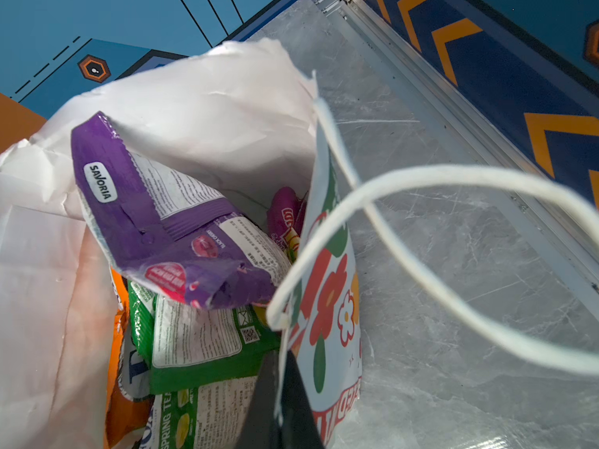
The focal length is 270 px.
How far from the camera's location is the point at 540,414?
0.838 ft

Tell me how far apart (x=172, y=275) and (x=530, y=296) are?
32.7 cm

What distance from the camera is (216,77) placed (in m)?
0.12

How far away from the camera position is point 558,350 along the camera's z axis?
10.22 inches

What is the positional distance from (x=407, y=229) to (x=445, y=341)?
0.12 m

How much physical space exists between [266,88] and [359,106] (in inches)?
11.78

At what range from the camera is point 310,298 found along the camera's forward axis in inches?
3.96

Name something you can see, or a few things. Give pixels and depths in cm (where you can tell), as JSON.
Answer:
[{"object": "purple packet", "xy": [163, 214], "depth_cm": 13.8}, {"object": "paper bag", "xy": [195, 109], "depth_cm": 13.5}, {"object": "green packet", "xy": [195, 341], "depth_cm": 16.9}, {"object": "cord handle", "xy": [482, 178]}]

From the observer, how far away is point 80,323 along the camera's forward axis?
0.17 meters

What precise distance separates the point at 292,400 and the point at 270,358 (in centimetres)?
1.9

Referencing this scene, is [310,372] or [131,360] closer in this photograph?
[310,372]

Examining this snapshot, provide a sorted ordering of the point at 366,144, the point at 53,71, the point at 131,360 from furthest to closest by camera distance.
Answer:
1. the point at 53,71
2. the point at 366,144
3. the point at 131,360

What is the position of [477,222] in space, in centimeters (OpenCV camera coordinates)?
(19.3, -0.3, 30.7)

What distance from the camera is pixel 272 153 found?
17.6 cm

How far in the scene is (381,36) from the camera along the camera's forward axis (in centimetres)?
44.9

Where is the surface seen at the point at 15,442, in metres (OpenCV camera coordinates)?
(-0.153, 0.110, 0.134)

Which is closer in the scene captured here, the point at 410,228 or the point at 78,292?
the point at 78,292

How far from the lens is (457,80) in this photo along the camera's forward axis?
0.39 meters
